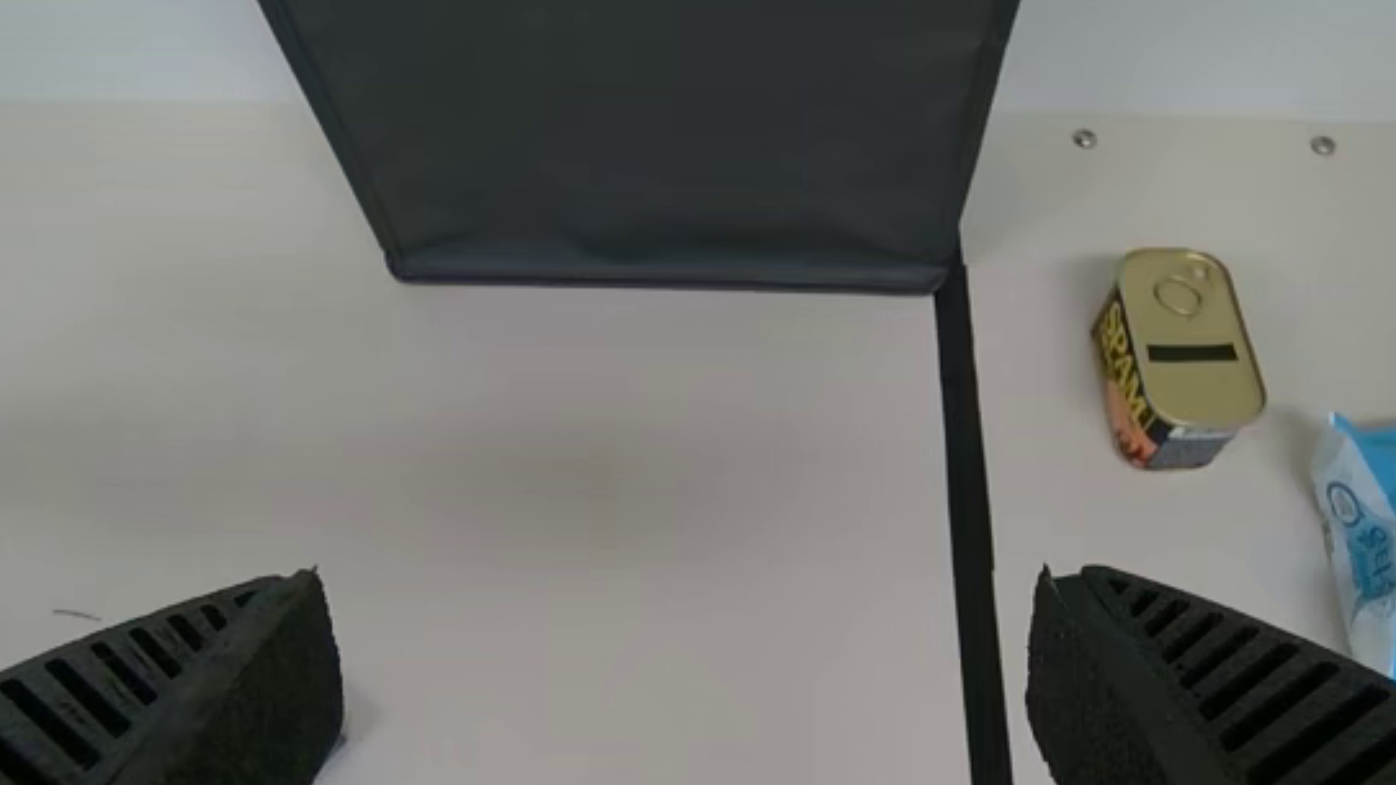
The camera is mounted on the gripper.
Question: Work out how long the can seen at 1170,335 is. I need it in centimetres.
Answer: about 10.8cm

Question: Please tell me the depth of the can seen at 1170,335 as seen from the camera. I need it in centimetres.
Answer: about 47.4cm

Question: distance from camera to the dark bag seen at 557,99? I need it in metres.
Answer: about 0.438m

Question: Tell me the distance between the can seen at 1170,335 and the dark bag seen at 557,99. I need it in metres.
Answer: about 0.299m

